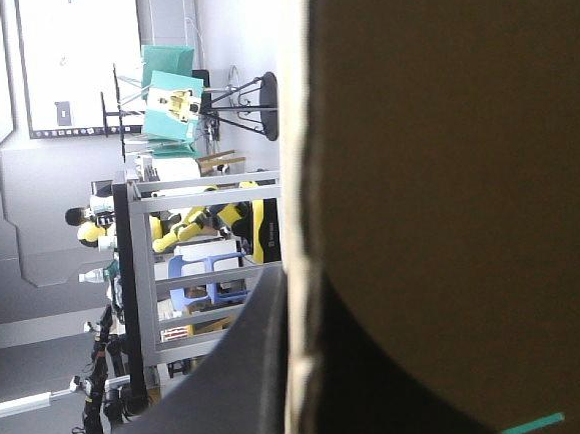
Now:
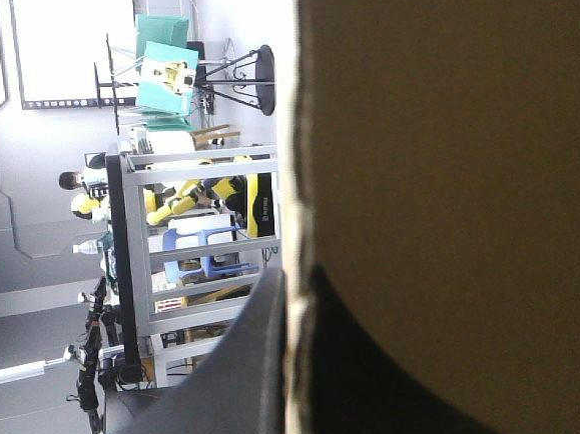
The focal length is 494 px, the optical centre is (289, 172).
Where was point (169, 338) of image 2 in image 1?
[176, 367]
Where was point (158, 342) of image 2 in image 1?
[165, 372]
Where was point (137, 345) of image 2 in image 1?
[143, 375]
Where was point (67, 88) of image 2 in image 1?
[74, 117]
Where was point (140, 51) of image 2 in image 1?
[146, 80]
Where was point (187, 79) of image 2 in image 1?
[193, 107]
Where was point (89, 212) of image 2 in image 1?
[95, 240]
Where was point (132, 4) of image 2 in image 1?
[138, 35]
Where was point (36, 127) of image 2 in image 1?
[44, 156]
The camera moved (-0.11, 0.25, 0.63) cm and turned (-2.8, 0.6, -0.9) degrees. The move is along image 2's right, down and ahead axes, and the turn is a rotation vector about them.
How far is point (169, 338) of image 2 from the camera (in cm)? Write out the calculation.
In image 1: (176, 367)
Lens distortion: small
Without the rotation = (176, 367) rotated by (2.8, -0.6, 0.9) degrees = (170, 338)
Shift in x = 170 - 169 = 1 px, too small to triangulate
Depth ≈ 202.4 cm
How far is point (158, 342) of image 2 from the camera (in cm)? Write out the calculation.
In image 1: (165, 372)
Lens distortion: small
Without the rotation = (165, 372) rotated by (2.8, -0.6, 0.9) degrees = (159, 343)
Shift in x = 159 - 158 = 1 px, too small to triangulate
Depth ≈ 181.1 cm
